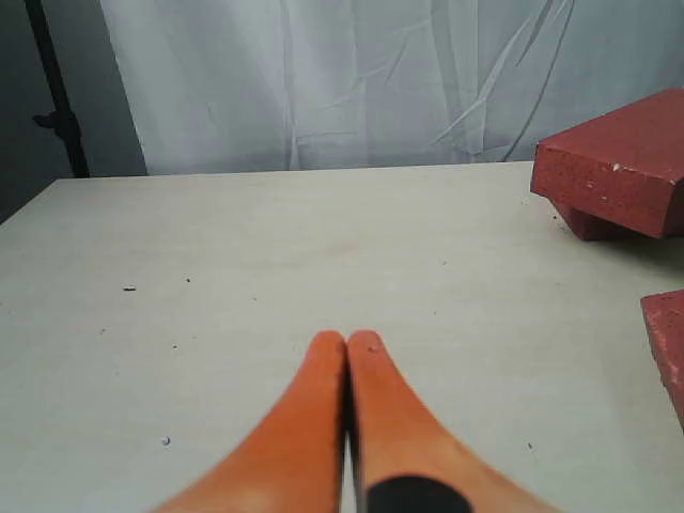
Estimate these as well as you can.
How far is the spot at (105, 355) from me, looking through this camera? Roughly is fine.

Somewhere near 41cm.

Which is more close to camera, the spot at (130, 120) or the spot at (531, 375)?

The spot at (531, 375) is closer to the camera.

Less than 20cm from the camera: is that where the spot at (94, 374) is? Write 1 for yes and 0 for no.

0

